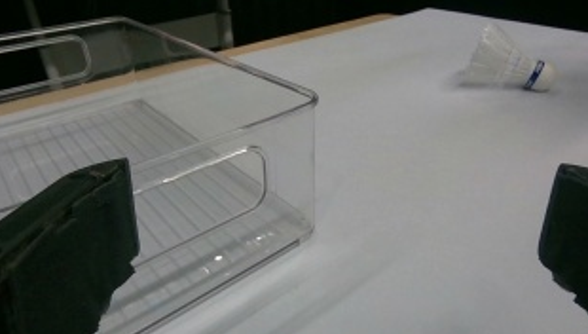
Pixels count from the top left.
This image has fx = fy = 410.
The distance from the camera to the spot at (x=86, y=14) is 1656 mm.
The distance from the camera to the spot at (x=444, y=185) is 257 mm.
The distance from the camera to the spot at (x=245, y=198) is 250 mm.
